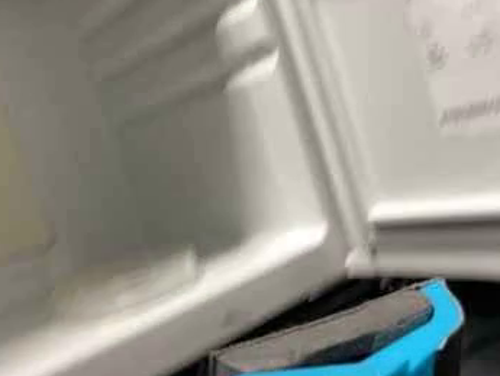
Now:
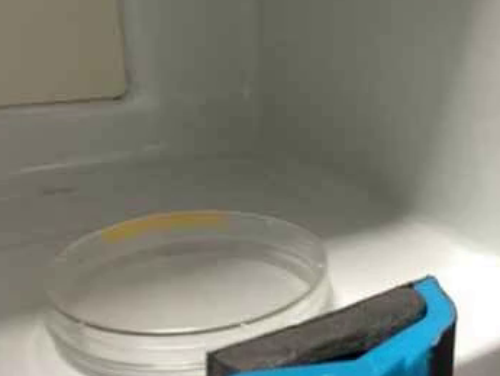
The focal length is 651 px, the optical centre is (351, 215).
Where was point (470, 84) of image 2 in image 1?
[243, 158]
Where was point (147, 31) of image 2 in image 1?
[57, 202]
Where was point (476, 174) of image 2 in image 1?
[263, 202]
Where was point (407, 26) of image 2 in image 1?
[206, 143]
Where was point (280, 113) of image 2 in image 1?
[158, 227]
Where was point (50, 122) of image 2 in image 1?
[10, 276]
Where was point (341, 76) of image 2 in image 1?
[184, 186]
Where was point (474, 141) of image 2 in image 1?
[256, 186]
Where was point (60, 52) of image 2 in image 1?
[6, 230]
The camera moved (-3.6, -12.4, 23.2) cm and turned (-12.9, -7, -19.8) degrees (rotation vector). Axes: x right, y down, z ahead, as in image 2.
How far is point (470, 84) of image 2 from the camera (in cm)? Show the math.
In image 1: (243, 158)
Lens distortion: small
With the camera's turn undone = (243, 158) rotated by (12.9, 7, 19.8) degrees = (371, -13)
Shift in x = 371 − 470 = -99 px
Pixels from centre = 371 − 351 = 20 px
Depth = (focal length × move right − pixels from centre × move ahead) ÷ shift = (651 × (-3.6) − 20 × 23.2) ÷ (-99) = (-2343.6 − 464) ÷ (-99) = -2807.6 ÷ (-99) = 28.4 cm
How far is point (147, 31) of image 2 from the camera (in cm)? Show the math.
In image 1: (57, 202)
Lens distortion: small
With the camera's turn undone = (57, 202) rotated by (12.9, 7, 19.8) degrees = (183, -28)
Shift in y = -28 − 31 = -59 px
Pixels from centre = -28 − 215 = -243 px
Depth = (focal length × move down − pixels from centre × move ahead) ÷ shift = (651 × (-12.4) − (-243) × 23.2) ÷ (-59) = (-8072.4 − (-5637.6)) ÷ (-59) = -2434.8 ÷ (-59) = 41.3 cm
